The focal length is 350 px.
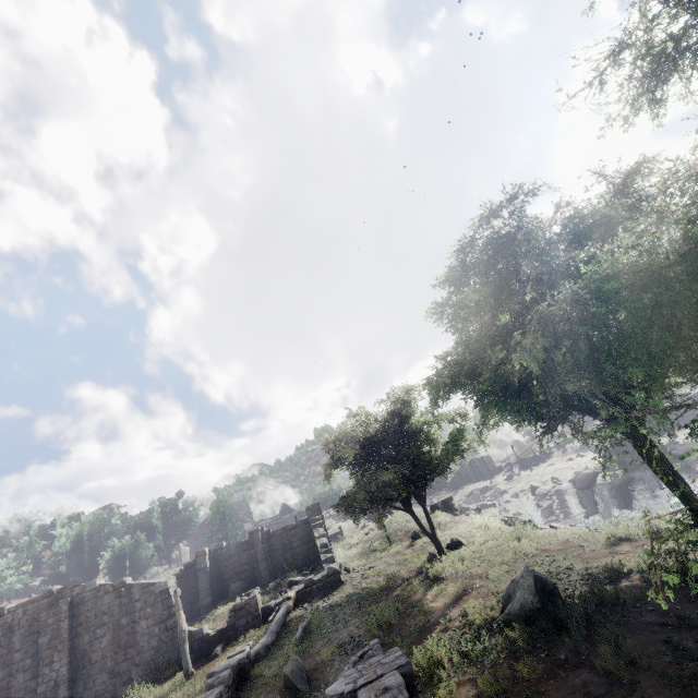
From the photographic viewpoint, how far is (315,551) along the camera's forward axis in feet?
94.8

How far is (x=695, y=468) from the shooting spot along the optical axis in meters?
33.3

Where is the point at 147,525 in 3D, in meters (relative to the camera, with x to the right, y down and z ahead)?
(-32.90, 28.80, 57.06)

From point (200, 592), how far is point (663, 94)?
112ft

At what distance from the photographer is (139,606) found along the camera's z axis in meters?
19.0

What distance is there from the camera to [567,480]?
51688mm

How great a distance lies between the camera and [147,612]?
1894 centimetres

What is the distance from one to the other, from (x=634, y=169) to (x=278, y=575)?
98.4ft

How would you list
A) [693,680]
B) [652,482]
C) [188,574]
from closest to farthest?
1. [693,680]
2. [188,574]
3. [652,482]

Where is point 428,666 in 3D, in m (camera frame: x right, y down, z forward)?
(2.11, 8.49, 9.32)

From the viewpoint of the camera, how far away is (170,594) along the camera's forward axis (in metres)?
19.4

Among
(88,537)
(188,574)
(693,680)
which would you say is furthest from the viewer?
(88,537)

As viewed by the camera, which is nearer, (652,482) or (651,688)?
(651,688)

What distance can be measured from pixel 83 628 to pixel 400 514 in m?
24.5

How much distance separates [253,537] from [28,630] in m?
13.8

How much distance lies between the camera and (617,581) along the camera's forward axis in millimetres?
10039

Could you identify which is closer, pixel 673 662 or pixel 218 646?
pixel 673 662

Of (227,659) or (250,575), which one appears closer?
(227,659)

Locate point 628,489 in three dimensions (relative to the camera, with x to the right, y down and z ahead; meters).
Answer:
(30.01, 15.03, 37.44)

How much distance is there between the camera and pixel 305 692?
11.4 meters

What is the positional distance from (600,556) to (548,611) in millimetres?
4962

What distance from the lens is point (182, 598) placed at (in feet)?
88.0

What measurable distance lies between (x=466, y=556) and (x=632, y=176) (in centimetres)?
1626
